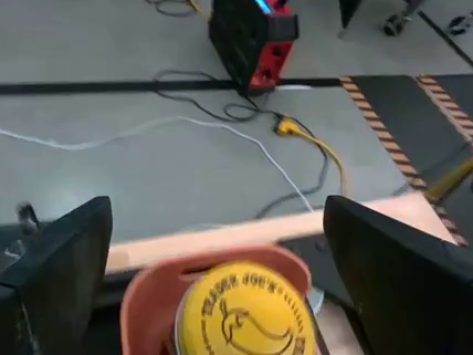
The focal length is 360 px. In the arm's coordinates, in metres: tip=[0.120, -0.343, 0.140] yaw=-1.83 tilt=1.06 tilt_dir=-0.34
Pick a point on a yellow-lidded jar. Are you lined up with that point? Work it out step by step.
Yellow-lidded jar: pixel (244, 305)
Where the gripper would land if lowered vertically: (205, 264)
Error right in the image ~ 0.014 m
Error up in the image ~ -0.015 m
Image right, in the arm's axes = (cos(yaw), sin(yaw)) = (cos(-1.83), sin(-1.83)) = (-0.256, -0.967)
Image up, in the arm's axes = (-sin(yaw), cos(yaw)) = (0.967, -0.256)
Move = error right * image right + error up * image up = 0.014 * (-0.256, -0.967) + (-0.015) * (0.967, -0.256) = (-0.018, -0.010) m
Goal = tip + move = (0.120, -0.343) + (-0.018, -0.010) = (0.102, -0.353) m
Length of the move = sqrt((-0.018)**2 + (-0.010)**2) = 0.021 m
Lined up (within 0.02 m)? 0.021 >= 0.02, so no
